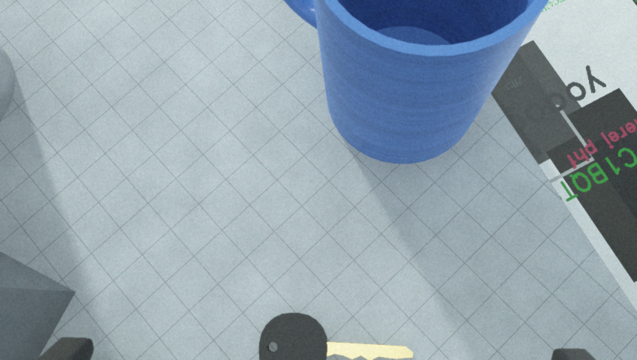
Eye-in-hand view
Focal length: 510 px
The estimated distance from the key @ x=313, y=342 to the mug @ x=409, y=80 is 12 cm.
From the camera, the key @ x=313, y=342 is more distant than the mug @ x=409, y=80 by 6 cm.
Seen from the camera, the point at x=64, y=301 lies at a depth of 22 cm.
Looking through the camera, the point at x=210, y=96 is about 24 cm away.
